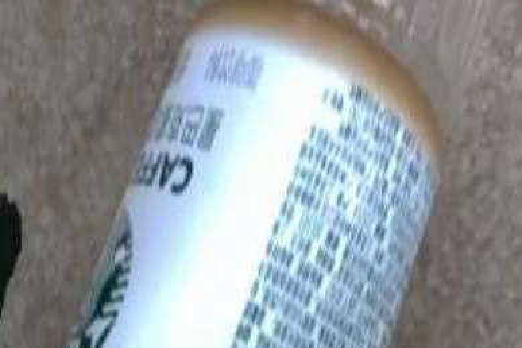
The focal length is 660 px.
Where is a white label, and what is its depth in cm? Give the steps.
Location: (269, 224)
Edges: (123, 203), (399, 304)
Size in pixels = sqrt((399 - 123)^2 + (304 - 203)^2) = 294 px
Real size ≈ 4.8 cm
Depth = focal length * real size / size in pixels = 660 * 4.8 / 294 = 10.8 cm
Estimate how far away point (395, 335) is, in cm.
14.5
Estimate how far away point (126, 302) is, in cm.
10.3
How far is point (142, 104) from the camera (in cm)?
16.1
